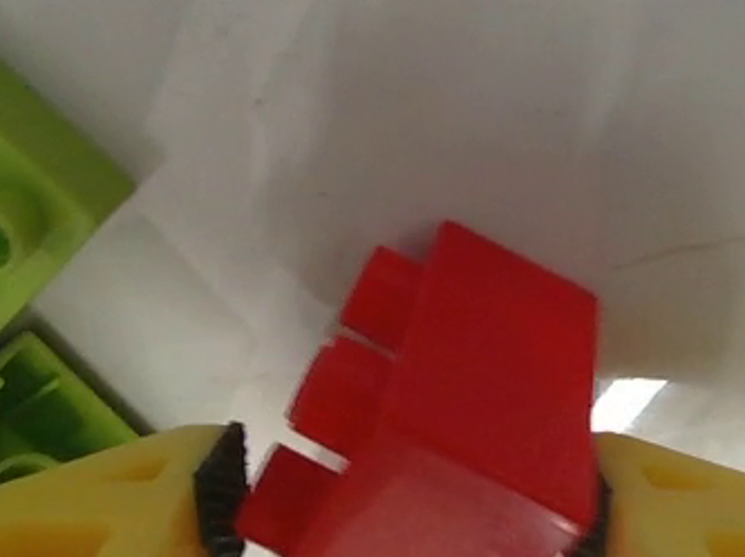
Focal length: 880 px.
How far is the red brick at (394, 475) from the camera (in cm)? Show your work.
Physical span ≈ 2.6 cm
Endpoints: (292, 424), (556, 556)
Span in pixels = sqrt((556 - 292)^2 + (556 - 424)^2) = 295 px
Distance from the camera = focal length * physical span / span in pixels = 880 * 2.6 / 295 = 7.8 cm
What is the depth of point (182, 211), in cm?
10.3
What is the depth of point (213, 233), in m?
0.103
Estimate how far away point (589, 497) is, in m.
0.075
